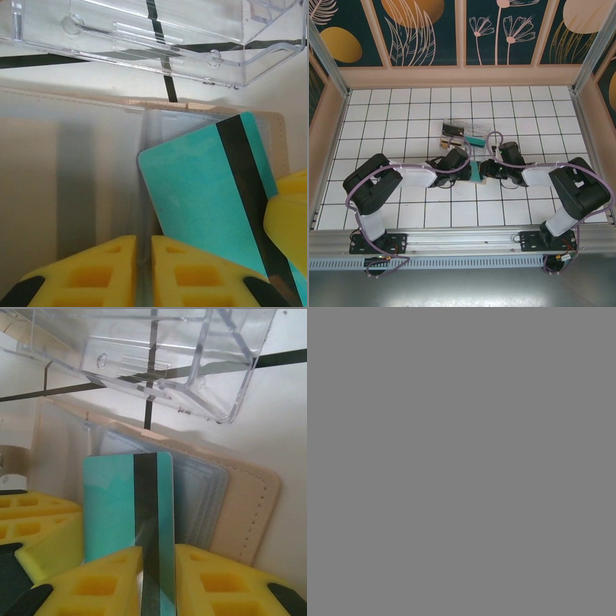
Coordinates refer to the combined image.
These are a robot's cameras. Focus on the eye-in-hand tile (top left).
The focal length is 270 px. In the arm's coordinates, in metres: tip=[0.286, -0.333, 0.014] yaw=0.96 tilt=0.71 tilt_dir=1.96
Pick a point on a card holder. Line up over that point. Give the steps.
Card holder: at (13, 189)
Spot straight below the gripper: (142, 247)
Gap right in the image ~ -0.042 m
Gap up in the image ~ 0.020 m
Image right, in the arm's axes = (cos(yaw), sin(yaw)) = (cos(0.96), sin(0.96)) = (0.574, 0.819)
Image up, in the arm's axes = (-sin(yaw), cos(yaw)) = (-0.819, 0.574)
Move = gap right * image right + gap up * image up = -0.042 * (0.574, 0.819) + 0.020 * (-0.819, 0.574) = (-0.040, -0.023) m
Target = tip + move = (0.286, -0.333) + (-0.040, -0.023) = (0.246, -0.356) m
Distance to move = sqrt((-0.040)**2 + (-0.023)**2) = 0.046 m
Lined up before the move (within 0.02 m)? 0.046 >= 0.02, so no
